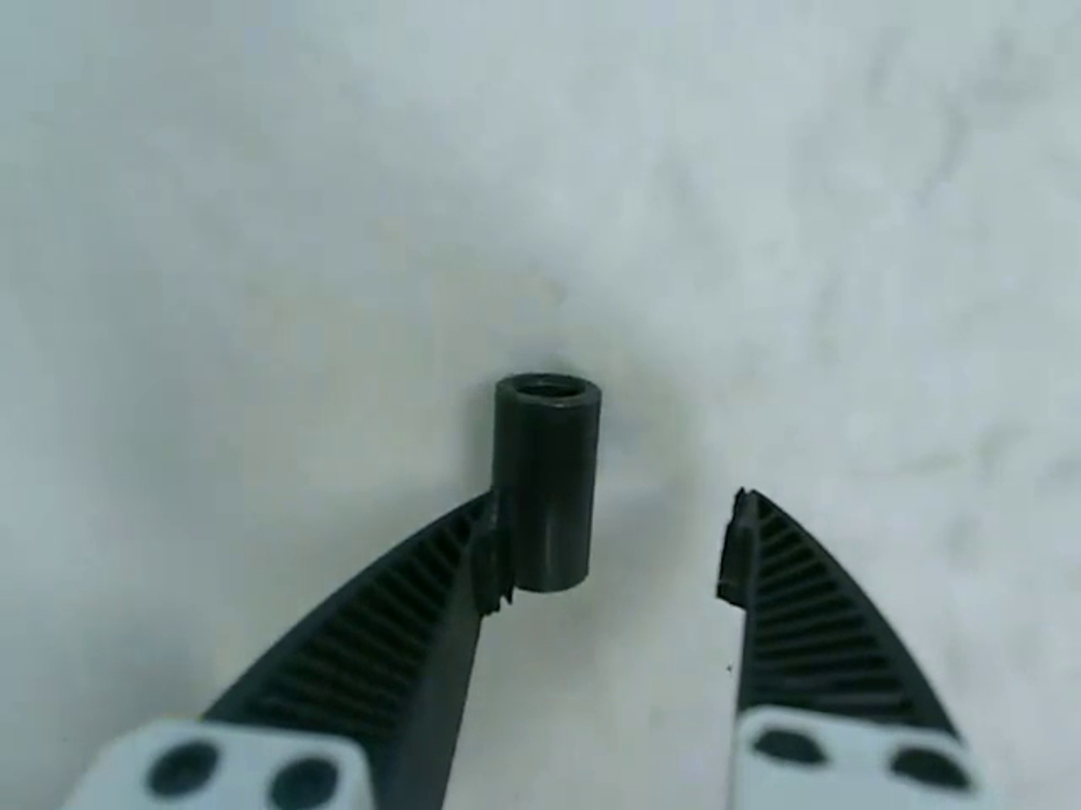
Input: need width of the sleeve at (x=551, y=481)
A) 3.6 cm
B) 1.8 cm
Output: B)
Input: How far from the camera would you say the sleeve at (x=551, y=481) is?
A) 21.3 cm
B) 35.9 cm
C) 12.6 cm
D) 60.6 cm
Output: C)
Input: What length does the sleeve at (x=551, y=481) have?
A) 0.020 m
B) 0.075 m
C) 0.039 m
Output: C)
